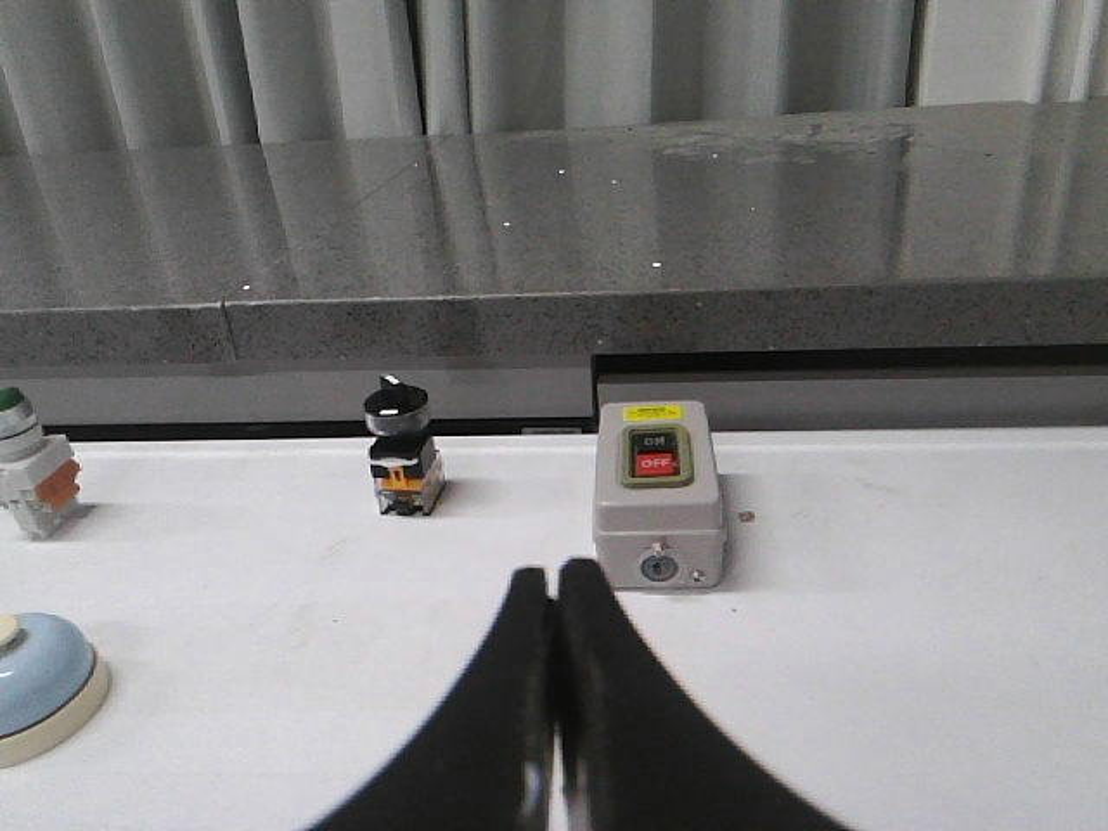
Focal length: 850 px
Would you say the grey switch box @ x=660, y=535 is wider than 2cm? yes
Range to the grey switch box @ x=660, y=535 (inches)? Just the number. 14.9
